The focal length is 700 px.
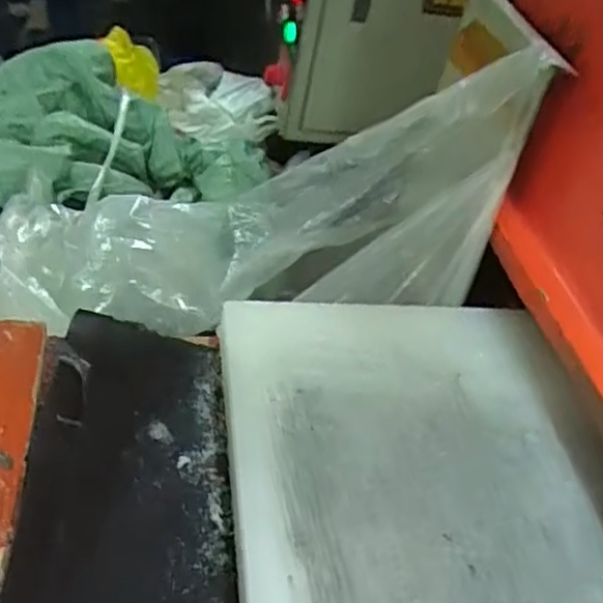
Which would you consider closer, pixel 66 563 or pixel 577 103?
pixel 66 563

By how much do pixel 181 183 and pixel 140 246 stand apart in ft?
1.135

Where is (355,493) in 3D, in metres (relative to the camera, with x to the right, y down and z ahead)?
(0.035, 0.125, 0.450)

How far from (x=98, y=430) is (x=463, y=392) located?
26.9 cm

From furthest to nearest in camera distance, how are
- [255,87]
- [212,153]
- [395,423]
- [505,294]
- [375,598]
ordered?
[255,87] > [212,153] > [505,294] > [395,423] > [375,598]

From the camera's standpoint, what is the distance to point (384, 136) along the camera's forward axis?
598 mm

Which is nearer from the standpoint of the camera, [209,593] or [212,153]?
[209,593]

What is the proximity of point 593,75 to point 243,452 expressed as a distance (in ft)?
1.183

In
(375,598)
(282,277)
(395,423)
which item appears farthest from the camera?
(282,277)

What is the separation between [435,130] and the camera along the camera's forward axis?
57.2 cm

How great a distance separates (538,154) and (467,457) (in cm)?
24.6

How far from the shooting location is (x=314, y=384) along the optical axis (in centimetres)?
51.4

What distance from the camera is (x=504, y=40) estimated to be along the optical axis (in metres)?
0.661

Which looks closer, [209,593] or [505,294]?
[209,593]

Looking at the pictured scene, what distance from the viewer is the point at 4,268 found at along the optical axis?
0.674m

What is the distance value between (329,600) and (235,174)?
27.67 inches

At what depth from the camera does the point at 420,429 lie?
0.498 metres

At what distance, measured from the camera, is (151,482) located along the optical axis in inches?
18.32

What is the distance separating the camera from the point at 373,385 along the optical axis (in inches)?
20.55

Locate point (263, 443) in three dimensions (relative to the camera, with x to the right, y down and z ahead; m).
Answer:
(-0.025, 0.096, 0.467)

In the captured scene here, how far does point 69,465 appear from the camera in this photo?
0.452 m

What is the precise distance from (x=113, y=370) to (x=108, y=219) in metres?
0.314

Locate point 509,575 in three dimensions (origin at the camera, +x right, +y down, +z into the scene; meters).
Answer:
(0.128, 0.169, 0.427)
